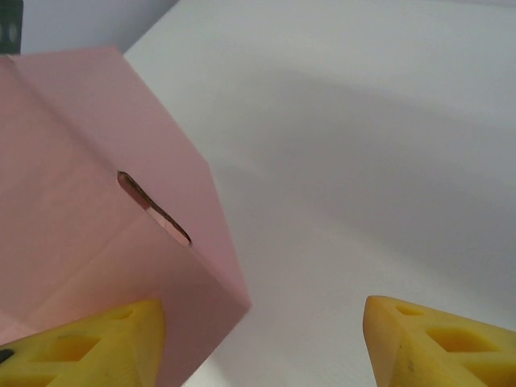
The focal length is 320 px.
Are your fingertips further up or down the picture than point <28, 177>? Down
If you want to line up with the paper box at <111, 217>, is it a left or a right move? Left
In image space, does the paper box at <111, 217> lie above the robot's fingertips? Yes
